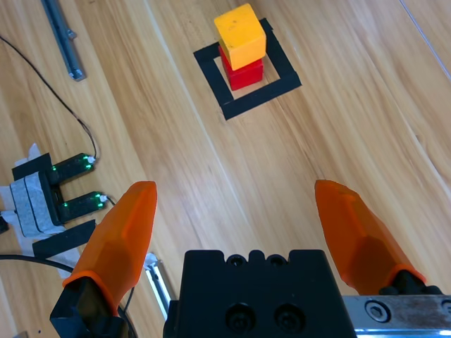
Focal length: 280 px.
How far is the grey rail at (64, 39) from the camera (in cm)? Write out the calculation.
True size ≈ 2.6 cm
Opposite edges: (57, 42), (75, 35)
Size in pixels = √((75 - 57)² + (42 - 35)²) = 19 px
Depth = focal length × true size / size in pixels = 280 × 2.6 / 19 = 38.3 cm
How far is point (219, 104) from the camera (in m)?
0.345
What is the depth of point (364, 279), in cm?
10.3
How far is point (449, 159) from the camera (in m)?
0.309
